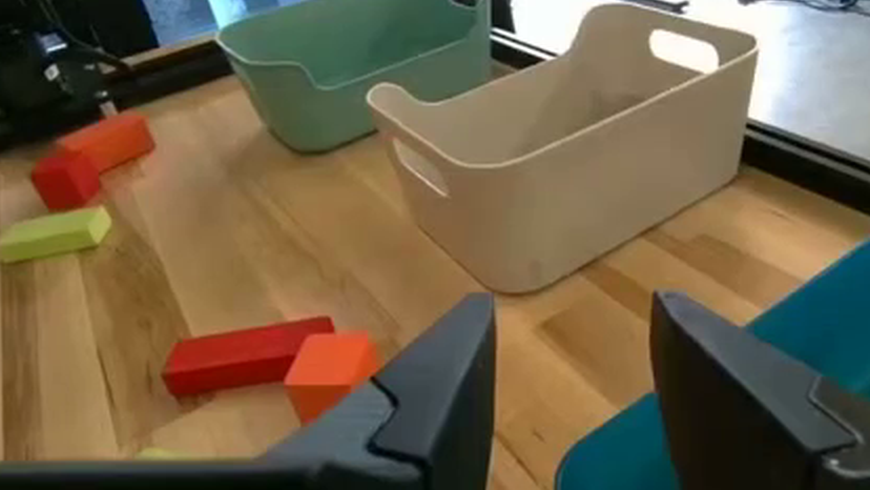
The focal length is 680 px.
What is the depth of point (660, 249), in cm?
36.5
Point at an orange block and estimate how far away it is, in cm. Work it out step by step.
Position in the image: (337, 364)
Opposite edges: (291, 394), (367, 335)
Size in the image = √((367 − 291)² + (394 − 335)²) = 96 px
Actual size ≈ 3.8 cm
Depth = focal length × actual size / size in the image = 680 × 3.8 / 96 = 26.9 cm
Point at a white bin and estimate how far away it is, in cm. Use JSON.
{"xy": [551, 160], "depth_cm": 30.7}
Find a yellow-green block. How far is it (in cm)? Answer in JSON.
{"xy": [66, 232], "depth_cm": 43.7}
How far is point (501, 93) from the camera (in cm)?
44.5
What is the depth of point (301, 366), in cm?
28.1
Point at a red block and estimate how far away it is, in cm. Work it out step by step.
Position in the image: (238, 358)
Opposite edges: (244, 331), (253, 383)
Size in the image = √((253 − 244)² + (383 − 331)²) = 53 px
Actual size ≈ 2.5 cm
Depth = focal length × actual size / size in the image = 680 × 2.5 / 53 = 32.1 cm
